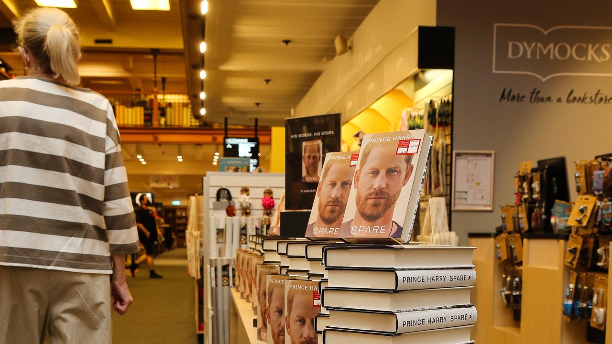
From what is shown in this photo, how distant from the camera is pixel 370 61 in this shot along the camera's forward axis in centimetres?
629

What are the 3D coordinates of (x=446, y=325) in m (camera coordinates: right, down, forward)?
(0.28, 0.31, 1.28)

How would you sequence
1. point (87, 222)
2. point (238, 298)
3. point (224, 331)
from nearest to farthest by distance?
point (87, 222) < point (238, 298) < point (224, 331)

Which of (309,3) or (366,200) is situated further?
(309,3)

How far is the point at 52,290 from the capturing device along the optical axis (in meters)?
1.72

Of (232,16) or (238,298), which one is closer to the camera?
(238,298)

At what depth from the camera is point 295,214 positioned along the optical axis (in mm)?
2221

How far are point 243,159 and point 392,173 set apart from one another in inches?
203

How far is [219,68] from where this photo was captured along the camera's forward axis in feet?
30.8

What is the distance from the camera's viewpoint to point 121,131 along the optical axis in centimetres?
1775

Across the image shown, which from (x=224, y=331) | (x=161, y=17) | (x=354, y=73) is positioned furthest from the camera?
(x=161, y=17)

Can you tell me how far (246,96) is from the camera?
11.8m

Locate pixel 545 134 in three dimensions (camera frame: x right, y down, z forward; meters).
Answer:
(1.78, -0.28, 4.76)

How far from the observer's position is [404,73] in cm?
475

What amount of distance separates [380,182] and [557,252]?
267cm

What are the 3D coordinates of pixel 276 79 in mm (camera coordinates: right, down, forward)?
(-469, -1484, 10227)

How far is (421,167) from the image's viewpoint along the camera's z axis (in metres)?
1.35

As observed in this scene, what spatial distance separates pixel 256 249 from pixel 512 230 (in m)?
2.08

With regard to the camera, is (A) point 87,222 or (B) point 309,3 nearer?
(A) point 87,222

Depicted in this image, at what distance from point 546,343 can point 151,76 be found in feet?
57.5

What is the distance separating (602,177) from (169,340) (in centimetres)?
432

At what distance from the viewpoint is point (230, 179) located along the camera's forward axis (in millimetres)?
5109

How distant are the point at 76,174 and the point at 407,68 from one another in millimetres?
3247
